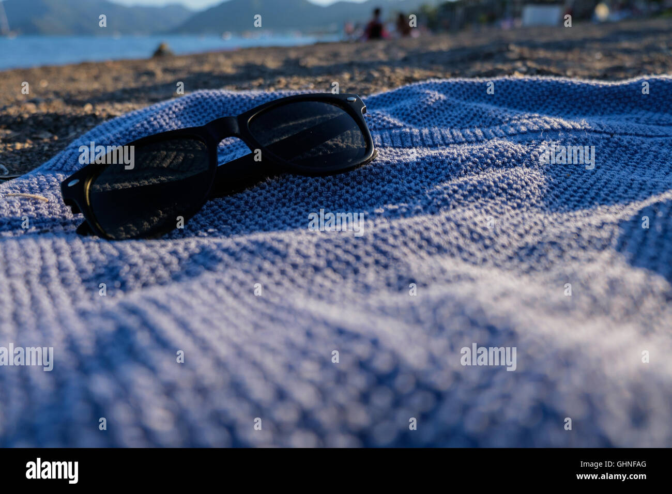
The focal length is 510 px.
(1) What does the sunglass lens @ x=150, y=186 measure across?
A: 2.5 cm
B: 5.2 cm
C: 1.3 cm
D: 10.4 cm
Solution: B: 5.2 cm
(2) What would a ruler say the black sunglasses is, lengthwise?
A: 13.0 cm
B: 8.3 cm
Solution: A: 13.0 cm
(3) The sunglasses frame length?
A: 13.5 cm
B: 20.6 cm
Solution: A: 13.5 cm
